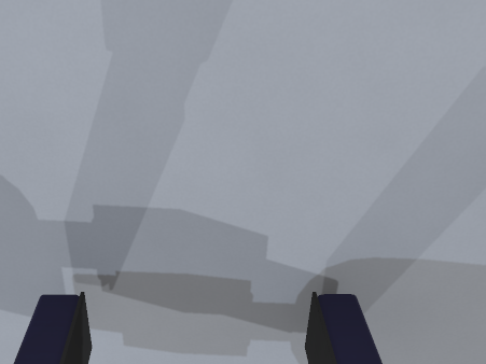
(1) What is the true 3D distance from pixel (151,249) to pixel (223,76)?
a) 55 millimeters
b) 39 millimeters
c) 107 millimeters
d) 77 millimeters
Solution: a
(2) Find out if pixel (222,167) is farther than 300 millimeters from the camera
a) Yes
b) No
Solution: b
(3) distance from camera to pixel (245,272)?
a) 94 millimeters
b) 147 millimeters
Solution: b
(4) Give the depth of pixel (223,76) relative to the camera.
a) 226 millimeters
b) 117 millimeters
Solution: b
(5) Depth estimate for pixel (41,346), please.
a) 264 millimeters
b) 122 millimeters
c) 57 millimeters
d) 26 millimeters
Solution: b
(6) How far away from the viewer does pixel (151,249) sit?
a) 143 millimeters
b) 82 millimeters
Solution: a
(7) How far is pixel (279,244) away from pixel (423,140)?
a) 96 millimeters
b) 46 millimeters
Solution: b
